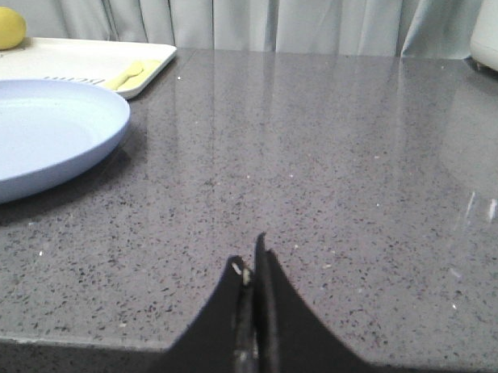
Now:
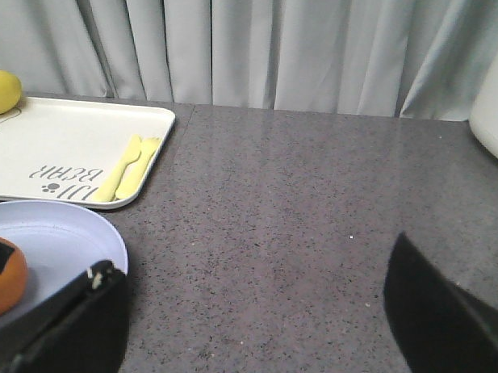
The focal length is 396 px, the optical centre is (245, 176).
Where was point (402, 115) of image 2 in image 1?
[403, 55]
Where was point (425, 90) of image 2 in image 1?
[424, 28]
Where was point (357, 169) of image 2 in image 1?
[361, 84]
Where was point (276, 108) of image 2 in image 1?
[277, 51]
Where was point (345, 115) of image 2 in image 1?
[346, 55]
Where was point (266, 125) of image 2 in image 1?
[268, 60]
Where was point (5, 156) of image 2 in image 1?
[7, 72]
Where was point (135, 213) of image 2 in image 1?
[137, 105]
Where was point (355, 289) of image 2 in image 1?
[363, 148]
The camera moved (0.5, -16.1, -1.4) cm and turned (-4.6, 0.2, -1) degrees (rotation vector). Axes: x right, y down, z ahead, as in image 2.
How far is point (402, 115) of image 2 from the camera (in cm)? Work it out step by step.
Same point in image 1: (403, 55)
Lens distortion: small
Corrected for the turn = (403, 55) rotated by (4.6, -0.2, 1) degrees = (408, 22)
Disparity in y = 22 − 115 = -93 px
Pixels from centre = 22 − 176 = -154 px
Depth = (focal length × move down − pixels from centre × move ahead) / disparity = (396 × (-16.1) − (-154) × (-1.4)) / (-93) = (-6375.6 − 215.6) / (-93) = -6591.2 / (-93) = 70.9 cm
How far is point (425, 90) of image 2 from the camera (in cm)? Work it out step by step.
Same point in image 1: (424, 28)
Lens distortion: small
Corrected for the turn = (424, 28) rotated by (4.6, -0.2, 1) degrees = (431, -6)
Disparity in y = -6 − 90 = -96 px
Pixels from centre = -6 − 176 = -182 px
Depth = (focal length × move down − pixels from centre × move ahead) / disparity = (396 × (-16.1) − (-182) × (-1.4)) / (-96) = (-6375.6 − 254.8) / (-96) = -6630.4 / (-96) = 69.1 cm
